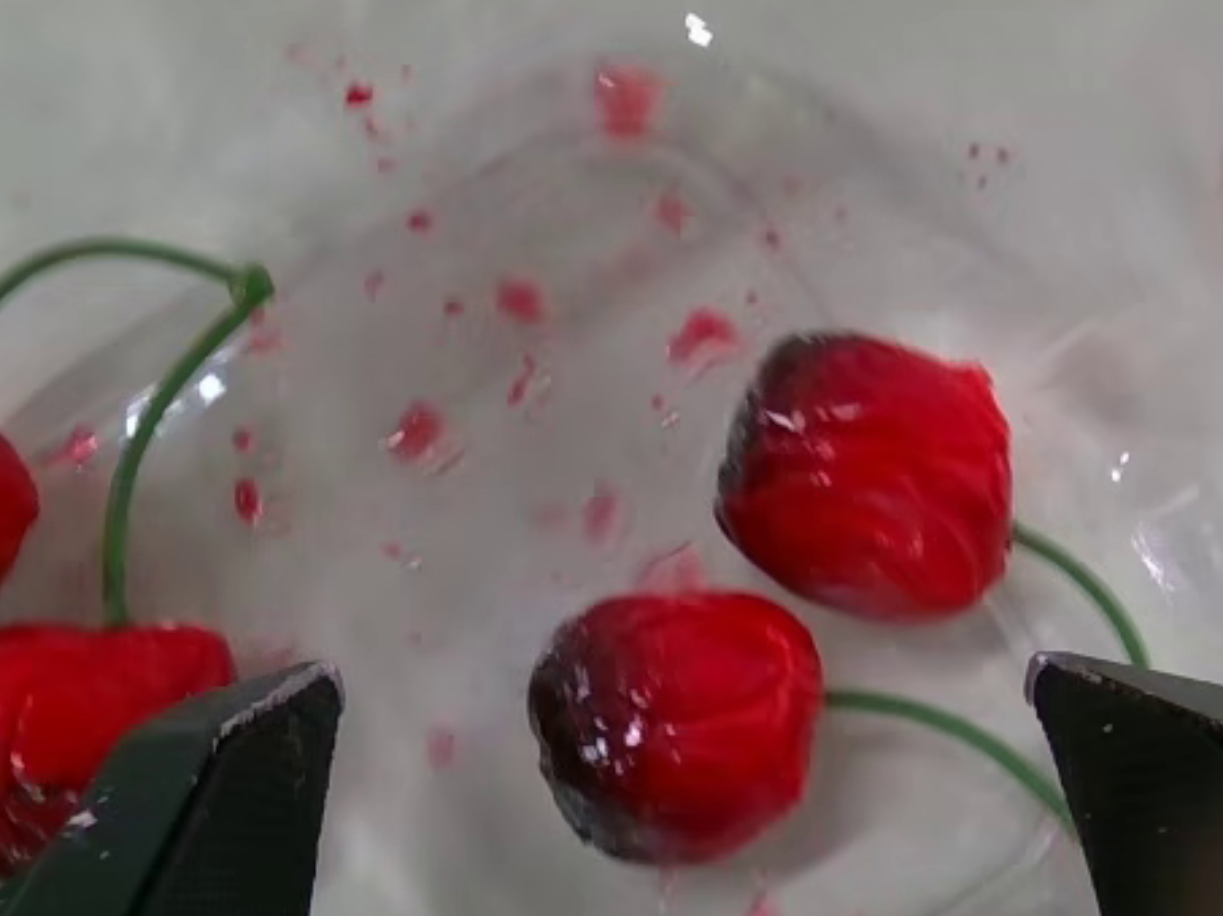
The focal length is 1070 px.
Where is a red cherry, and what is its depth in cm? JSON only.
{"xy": [676, 706], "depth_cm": 10.3}
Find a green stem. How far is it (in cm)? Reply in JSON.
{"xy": [98, 247], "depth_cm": 12.5}
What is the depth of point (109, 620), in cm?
12.4
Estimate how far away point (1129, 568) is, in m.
0.12
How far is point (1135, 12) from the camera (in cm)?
12.4
